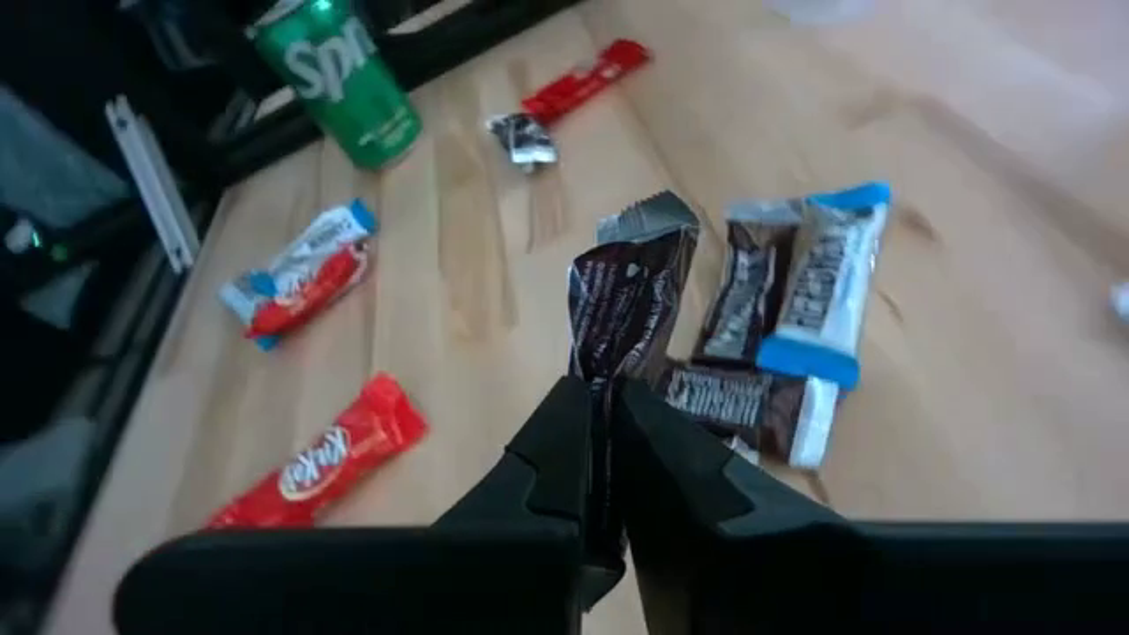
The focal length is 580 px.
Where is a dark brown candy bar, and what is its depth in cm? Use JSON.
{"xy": [762, 223], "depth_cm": 23.9}
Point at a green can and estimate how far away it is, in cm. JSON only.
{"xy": [311, 37], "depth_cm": 36.3}
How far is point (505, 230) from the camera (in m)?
0.333
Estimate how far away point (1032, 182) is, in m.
0.217
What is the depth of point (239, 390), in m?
0.340
